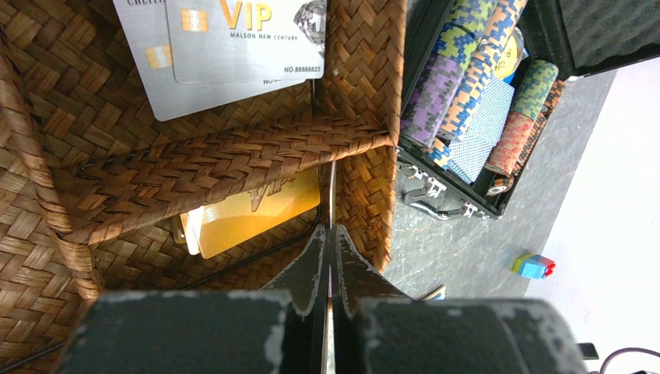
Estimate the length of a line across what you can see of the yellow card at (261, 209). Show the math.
Physical size ≈ 8.9 cm
Opposite edges: (186, 239), (318, 188)
Size in pixels = √((318 - 186)² + (239 - 188)²) = 142 px
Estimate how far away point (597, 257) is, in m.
0.802
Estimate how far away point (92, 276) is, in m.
0.109
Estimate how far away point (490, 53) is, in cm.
28.8
